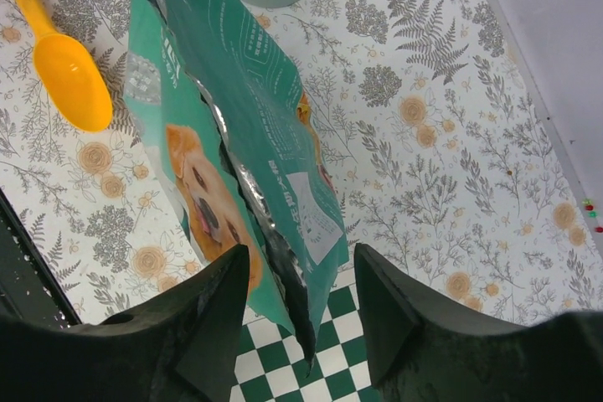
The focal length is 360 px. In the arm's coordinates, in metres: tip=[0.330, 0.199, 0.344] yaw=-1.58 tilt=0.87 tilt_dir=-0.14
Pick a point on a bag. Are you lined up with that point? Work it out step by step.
Bag: at (217, 100)
Going straight down, the gripper lands at: (301, 249)
Gap right in the picture ~ -0.033 m
Gap up in the picture ~ 0.056 m
Picture right, in the arm's axes = (cos(yaw), sin(yaw)) = (cos(-1.58), sin(-1.58)) = (-0.009, -1.000)
Picture up, in the arm's axes = (-sin(yaw), cos(yaw)) = (1.000, -0.009)
Move = gap right * picture right + gap up * picture up = -0.033 * (-0.009, -1.000) + 0.056 * (1.000, -0.009) = (0.056, 0.032) m
New position = tip + move = (0.330, 0.199) + (0.056, 0.032) = (0.386, 0.231) m
Length of the move = sqrt(0.056**2 + 0.032**2) = 0.064 m
Lined up (within 0.02 m)? 0.064 >= 0.02, so no
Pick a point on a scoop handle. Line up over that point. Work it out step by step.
Scoop handle: at (39, 28)
Going straight down, the gripper lands at: (301, 249)
Gap right in the picture ~ -0.254 m
Gap up in the picture ~ 0.213 m
Picture right, in the arm's axes = (cos(yaw), sin(yaw)) = (cos(-1.58), sin(-1.58)) = (-0.009, -1.000)
Picture up, in the arm's axes = (-sin(yaw), cos(yaw)) = (1.000, -0.009)
Move = gap right * picture right + gap up * picture up = -0.254 * (-0.009, -1.000) + 0.213 * (1.000, -0.009) = (0.215, 0.252) m
New position = tip + move = (0.330, 0.199) + (0.215, 0.252) = (0.545, 0.451) m
Length of the move = sqrt(0.215**2 + 0.252**2) = 0.331 m
Lined up before moving (within 0.02 m)? 0.331 >= 0.02, so no
